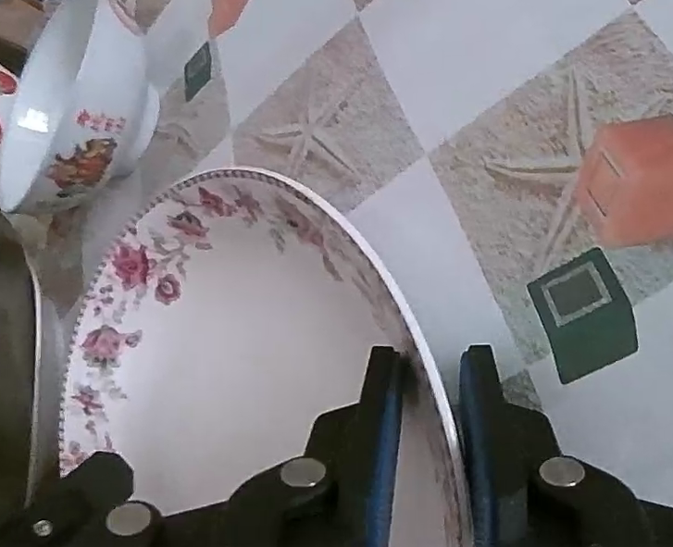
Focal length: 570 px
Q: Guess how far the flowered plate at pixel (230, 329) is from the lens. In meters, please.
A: Estimated at 0.168 meters.
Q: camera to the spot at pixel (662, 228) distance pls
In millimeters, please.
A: It's 102 millimeters away.
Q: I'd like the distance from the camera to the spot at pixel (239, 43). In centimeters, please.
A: Approximately 21.8 centimeters.
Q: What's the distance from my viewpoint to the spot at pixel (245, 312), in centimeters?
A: Maybe 16.4 centimeters.
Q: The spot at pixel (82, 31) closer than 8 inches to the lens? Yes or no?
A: no
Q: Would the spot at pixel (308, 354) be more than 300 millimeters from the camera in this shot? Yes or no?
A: no
